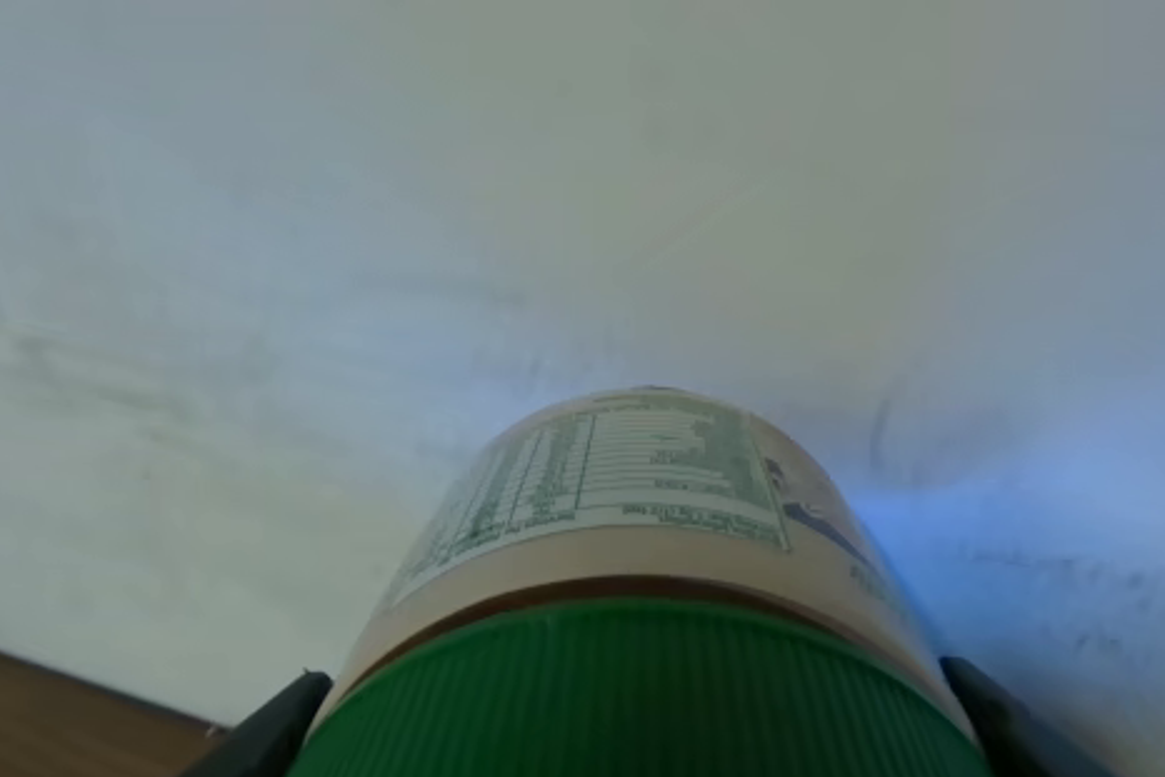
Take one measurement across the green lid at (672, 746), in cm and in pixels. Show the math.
Real size ≈ 5.8 cm
Endpoints: (305, 748), (973, 746)
Size in the image = sqrt((973 - 305)^2 + (748 - 746)^2) = 668 px
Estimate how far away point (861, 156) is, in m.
0.108
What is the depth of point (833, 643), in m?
0.069
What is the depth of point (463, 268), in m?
0.139
